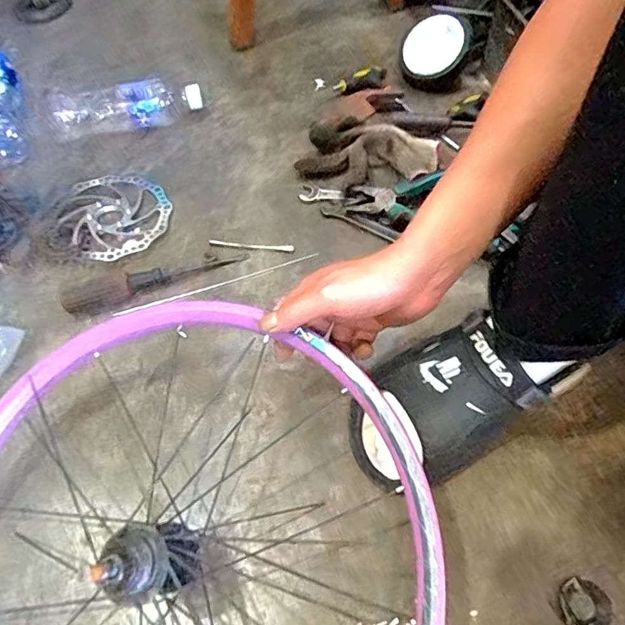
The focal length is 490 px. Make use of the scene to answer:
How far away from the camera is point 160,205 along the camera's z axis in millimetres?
650

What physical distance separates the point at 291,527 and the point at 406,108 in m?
0.59

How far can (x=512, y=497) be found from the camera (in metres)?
0.45

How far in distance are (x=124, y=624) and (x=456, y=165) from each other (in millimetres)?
454

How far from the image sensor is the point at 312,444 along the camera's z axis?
483mm

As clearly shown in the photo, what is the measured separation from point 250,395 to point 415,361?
173 millimetres

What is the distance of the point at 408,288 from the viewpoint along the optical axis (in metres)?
0.38

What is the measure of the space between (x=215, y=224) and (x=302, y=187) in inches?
4.91

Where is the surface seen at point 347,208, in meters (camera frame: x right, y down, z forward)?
(0.044, -0.133, 0.627)

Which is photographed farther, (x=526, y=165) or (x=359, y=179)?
(x=359, y=179)

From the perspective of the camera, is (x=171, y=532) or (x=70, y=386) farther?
(x=70, y=386)

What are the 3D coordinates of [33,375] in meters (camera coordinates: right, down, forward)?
(-0.246, 0.055, 0.435)

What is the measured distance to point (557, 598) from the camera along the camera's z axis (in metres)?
0.40

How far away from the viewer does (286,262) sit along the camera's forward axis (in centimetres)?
59.7

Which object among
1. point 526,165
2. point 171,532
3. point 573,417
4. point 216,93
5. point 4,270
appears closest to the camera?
point 526,165

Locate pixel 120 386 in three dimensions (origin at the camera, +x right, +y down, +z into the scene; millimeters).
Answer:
(-201, 78, 517)

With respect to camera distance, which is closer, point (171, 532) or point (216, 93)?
point (171, 532)

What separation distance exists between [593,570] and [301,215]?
19.01 inches

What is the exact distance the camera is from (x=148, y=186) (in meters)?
0.67

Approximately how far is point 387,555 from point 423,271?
247 millimetres

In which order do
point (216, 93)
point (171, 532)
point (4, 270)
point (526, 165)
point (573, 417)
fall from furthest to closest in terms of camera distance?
point (216, 93)
point (4, 270)
point (573, 417)
point (171, 532)
point (526, 165)

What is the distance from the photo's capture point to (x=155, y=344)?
0.54m

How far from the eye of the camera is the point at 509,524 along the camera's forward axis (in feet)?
1.43
